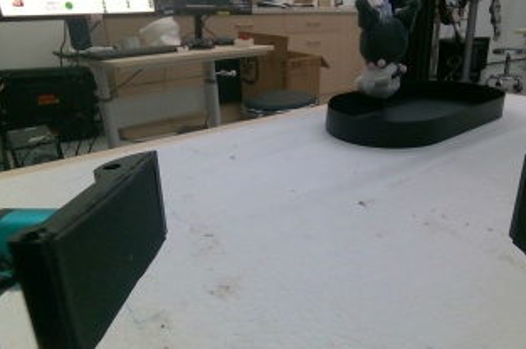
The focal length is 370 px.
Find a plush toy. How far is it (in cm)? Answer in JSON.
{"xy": [385, 26], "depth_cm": 47.4}
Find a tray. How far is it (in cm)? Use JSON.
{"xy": [464, 111], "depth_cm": 43.1}
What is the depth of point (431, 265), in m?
0.210
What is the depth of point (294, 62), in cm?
234.3
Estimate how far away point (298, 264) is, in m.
0.215
